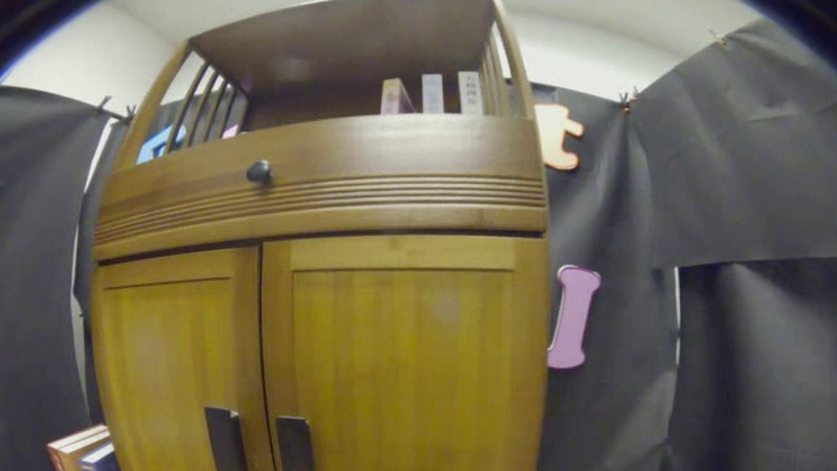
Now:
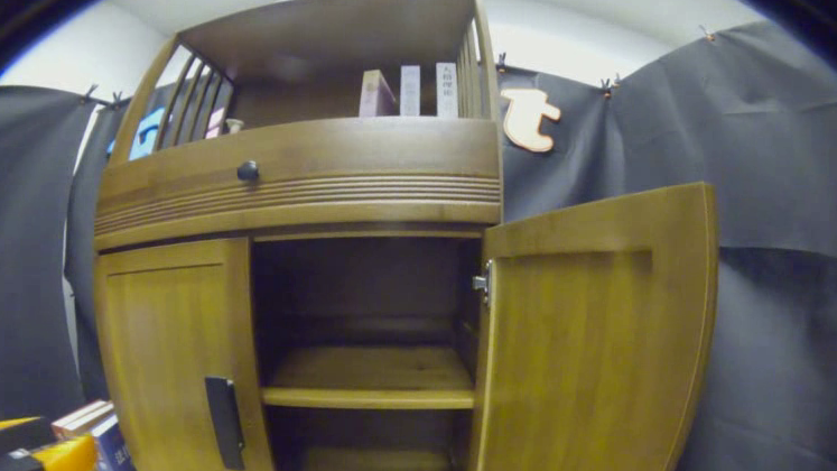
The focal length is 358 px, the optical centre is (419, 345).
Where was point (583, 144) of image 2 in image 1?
[607, 160]
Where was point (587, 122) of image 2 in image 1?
[610, 138]
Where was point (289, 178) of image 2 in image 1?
[305, 181]
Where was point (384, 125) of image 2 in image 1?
[408, 123]
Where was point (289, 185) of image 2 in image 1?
[305, 188]
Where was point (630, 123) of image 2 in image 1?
[652, 138]
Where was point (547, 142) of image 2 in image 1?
[572, 160]
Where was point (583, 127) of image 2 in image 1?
[606, 143]
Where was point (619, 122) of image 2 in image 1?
[640, 137]
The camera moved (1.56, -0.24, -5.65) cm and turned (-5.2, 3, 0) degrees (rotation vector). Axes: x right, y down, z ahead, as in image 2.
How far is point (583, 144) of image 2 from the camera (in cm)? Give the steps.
In image 1: (607, 160)
Lens distortion: too large to triangulate
Depth by eye ≈ 85.6 cm
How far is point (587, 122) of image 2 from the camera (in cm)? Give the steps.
In image 1: (610, 138)
Lens distortion: too large to triangulate
Depth by eye ≈ 84.4 cm
